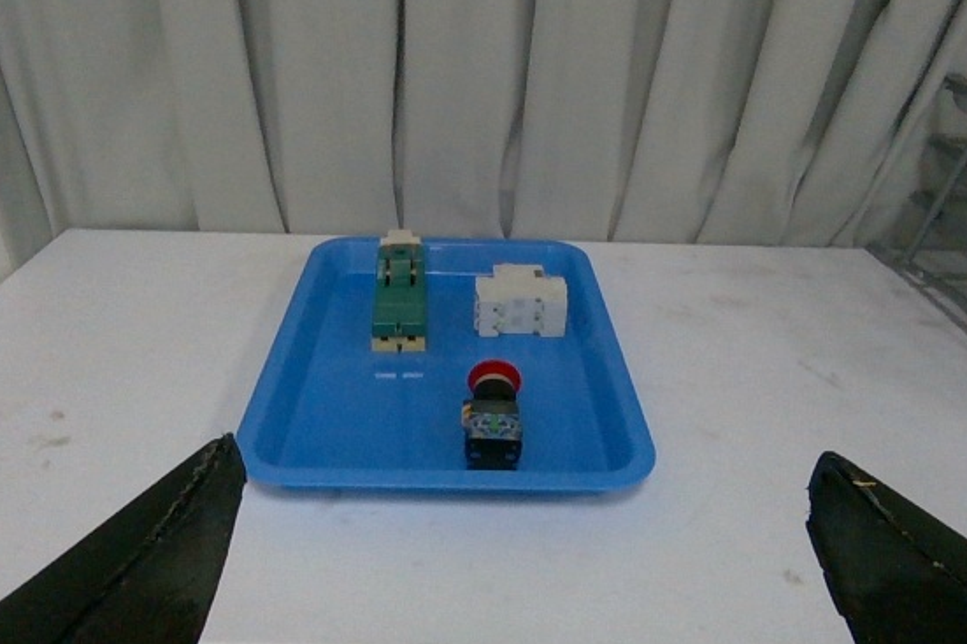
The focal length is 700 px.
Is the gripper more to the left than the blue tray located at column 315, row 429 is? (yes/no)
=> No
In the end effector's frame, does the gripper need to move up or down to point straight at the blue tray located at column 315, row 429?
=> down
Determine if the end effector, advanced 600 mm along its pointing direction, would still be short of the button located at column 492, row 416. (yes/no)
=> No
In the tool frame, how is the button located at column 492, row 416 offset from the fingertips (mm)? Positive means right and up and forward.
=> 17, -220, 273
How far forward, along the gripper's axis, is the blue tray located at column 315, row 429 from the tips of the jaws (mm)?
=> 297
